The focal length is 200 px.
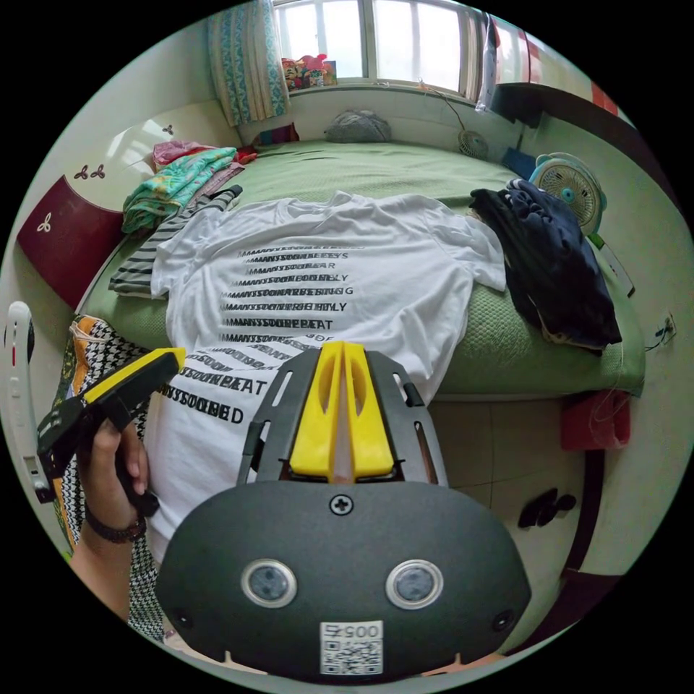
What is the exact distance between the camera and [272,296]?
26.8 cm

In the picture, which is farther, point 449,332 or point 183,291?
point 183,291

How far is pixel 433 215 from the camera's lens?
320 millimetres

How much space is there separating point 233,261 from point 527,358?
0.507 metres

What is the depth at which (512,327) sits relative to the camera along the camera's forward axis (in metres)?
0.226

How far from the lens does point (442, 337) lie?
22.7 centimetres

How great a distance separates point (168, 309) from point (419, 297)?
1.396 ft

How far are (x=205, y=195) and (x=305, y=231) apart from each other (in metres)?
0.409

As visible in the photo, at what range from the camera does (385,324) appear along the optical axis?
240mm

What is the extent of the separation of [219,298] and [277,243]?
13.8cm

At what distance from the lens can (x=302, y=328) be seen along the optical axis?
251mm

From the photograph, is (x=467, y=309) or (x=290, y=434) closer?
(x=290, y=434)

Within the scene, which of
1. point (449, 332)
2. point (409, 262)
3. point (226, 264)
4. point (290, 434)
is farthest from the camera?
point (226, 264)

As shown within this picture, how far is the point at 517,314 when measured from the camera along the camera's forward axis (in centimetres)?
22.9

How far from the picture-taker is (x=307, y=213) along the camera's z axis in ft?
1.155

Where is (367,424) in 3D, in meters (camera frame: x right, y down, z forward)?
(0.007, 0.028, 0.073)

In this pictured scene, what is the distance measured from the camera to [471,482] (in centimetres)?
50.9

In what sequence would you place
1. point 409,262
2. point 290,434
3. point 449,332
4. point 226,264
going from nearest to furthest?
1. point 290,434
2. point 449,332
3. point 409,262
4. point 226,264

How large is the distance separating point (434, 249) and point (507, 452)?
0.697m

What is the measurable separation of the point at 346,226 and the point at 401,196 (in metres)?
0.149

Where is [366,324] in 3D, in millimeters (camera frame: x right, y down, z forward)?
(22, -32, 244)

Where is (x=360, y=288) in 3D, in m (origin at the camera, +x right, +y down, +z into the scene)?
(0.016, -0.081, 0.257)

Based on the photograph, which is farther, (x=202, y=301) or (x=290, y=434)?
(x=202, y=301)
